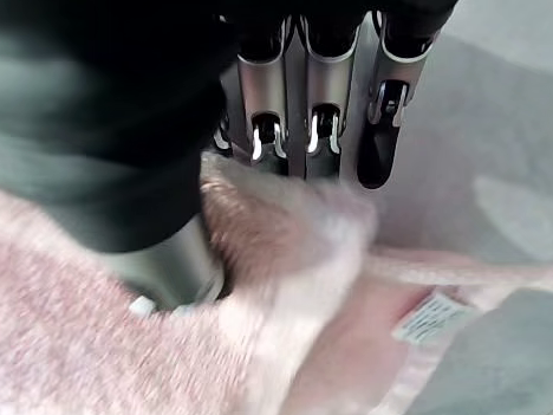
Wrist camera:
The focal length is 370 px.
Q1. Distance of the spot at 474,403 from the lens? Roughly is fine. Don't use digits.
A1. Thirty-four centimetres

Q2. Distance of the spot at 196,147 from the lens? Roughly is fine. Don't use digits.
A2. Nine centimetres

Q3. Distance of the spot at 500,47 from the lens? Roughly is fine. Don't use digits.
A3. Sixteen centimetres

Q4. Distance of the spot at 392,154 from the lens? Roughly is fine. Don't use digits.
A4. Fifteen centimetres

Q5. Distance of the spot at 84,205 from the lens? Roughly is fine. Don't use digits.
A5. Seven centimetres

